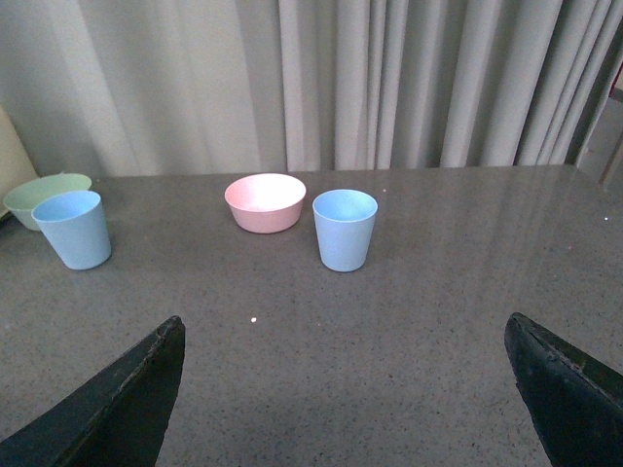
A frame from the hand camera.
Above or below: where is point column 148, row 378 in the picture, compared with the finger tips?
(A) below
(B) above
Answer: A
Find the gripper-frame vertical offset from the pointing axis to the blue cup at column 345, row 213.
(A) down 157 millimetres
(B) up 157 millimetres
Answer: A
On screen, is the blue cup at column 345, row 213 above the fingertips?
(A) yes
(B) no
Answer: A
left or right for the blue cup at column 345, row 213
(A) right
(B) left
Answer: A
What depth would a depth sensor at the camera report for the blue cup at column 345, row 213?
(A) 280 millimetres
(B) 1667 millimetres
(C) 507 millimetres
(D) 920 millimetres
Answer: C
